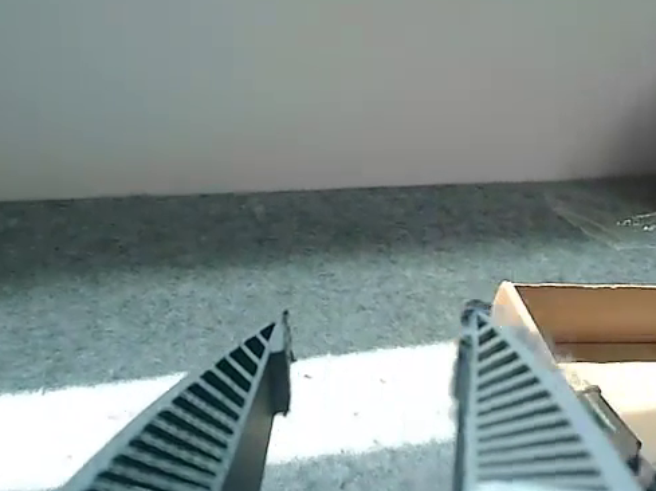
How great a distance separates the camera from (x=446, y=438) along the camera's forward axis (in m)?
0.32

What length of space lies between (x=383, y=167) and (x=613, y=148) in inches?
9.49

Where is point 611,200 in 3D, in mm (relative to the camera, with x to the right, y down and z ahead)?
(266, -42, 574)

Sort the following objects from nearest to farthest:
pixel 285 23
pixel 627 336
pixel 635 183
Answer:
1. pixel 627 336
2. pixel 285 23
3. pixel 635 183

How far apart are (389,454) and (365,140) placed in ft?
0.92

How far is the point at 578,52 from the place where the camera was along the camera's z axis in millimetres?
520

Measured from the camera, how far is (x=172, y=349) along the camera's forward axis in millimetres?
346

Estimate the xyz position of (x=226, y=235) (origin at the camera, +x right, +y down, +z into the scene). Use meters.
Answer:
(-0.075, -0.007, 0.446)

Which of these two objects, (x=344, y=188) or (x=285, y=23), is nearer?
(x=285, y=23)

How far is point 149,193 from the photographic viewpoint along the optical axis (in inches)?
18.85

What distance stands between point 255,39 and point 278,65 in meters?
0.03

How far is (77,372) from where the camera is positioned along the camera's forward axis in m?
0.32

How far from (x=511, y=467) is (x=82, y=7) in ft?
1.32

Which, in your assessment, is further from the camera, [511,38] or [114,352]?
[511,38]

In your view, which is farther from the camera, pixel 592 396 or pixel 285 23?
pixel 285 23

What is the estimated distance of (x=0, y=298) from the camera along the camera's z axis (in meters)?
0.36

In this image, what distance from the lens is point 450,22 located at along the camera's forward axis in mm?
469

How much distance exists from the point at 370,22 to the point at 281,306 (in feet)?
0.73

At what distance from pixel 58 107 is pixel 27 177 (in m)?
0.06

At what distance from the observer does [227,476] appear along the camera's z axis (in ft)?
0.29

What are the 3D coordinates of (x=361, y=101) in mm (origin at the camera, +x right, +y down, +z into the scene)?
(27, -116, 487)

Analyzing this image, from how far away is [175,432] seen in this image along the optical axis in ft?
0.32

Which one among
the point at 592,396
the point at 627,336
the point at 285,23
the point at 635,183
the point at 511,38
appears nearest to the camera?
the point at 592,396
